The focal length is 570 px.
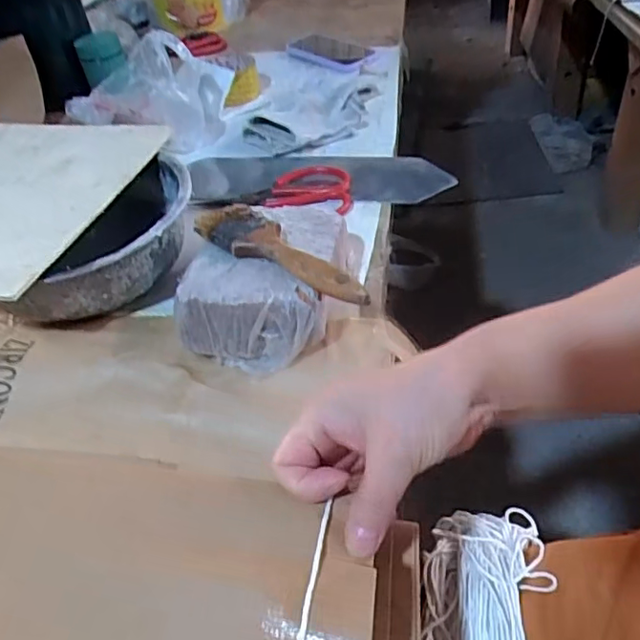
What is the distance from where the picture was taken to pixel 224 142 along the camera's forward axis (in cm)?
77.7

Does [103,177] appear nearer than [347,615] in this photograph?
No

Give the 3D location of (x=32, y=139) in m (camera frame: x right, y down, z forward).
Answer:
(-0.318, -0.199, 0.632)

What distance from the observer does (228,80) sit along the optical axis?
2.751ft

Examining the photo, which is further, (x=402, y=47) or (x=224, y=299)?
(x=402, y=47)

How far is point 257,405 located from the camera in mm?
419

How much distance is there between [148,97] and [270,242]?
16.29 inches

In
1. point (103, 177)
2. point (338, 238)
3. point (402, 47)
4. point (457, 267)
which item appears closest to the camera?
point (338, 238)

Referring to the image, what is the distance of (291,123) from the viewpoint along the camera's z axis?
71.9 centimetres

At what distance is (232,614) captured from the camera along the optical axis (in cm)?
26.8

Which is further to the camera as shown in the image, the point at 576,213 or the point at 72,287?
the point at 576,213

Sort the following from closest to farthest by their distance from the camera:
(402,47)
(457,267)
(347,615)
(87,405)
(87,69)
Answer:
(347,615)
(87,405)
(87,69)
(402,47)
(457,267)

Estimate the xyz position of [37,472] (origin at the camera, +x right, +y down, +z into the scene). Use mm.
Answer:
(-166, 89, 335)

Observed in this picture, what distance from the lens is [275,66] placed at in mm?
1007

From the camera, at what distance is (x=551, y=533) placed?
103.1cm

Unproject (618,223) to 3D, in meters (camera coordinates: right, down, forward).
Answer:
(0.851, -0.277, 1.631)

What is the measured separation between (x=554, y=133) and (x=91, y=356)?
1937mm

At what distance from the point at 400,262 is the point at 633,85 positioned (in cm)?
68.4

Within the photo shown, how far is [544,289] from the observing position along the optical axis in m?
1.56

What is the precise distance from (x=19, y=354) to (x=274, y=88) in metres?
0.59

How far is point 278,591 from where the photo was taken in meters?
0.27

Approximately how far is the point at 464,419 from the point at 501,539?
0.635ft

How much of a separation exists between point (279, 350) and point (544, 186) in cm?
164.7
